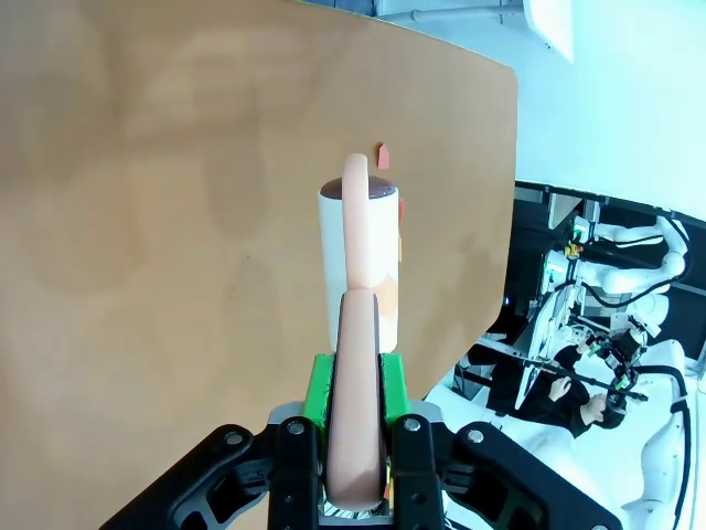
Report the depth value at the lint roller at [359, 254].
Its depth is about 6.5 in.
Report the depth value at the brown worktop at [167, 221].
Its depth is about 10.3 in.
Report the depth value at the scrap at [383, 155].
Its depth is about 16.9 in.
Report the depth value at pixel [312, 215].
Its depth is about 14.6 in.
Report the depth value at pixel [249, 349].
Its depth is about 13.7 in.
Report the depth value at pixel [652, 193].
Its depth is about 41.5 in.
